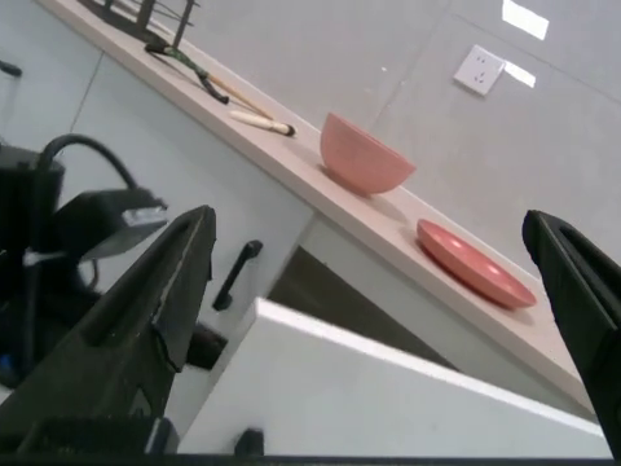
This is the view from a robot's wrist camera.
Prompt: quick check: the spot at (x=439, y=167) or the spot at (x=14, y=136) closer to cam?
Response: The spot at (x=14, y=136).

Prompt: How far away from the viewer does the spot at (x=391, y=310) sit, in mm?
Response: 463 mm.

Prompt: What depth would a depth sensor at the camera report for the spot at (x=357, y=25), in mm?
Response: 1073 mm.

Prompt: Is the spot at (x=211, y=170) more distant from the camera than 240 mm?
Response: Yes.

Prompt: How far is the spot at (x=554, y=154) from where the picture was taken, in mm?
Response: 898 mm.

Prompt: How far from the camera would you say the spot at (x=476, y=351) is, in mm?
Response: 428 mm.

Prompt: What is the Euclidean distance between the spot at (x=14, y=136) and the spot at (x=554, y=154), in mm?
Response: 1028 mm.

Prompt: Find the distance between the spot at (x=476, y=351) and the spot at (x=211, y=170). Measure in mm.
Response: 380 mm.

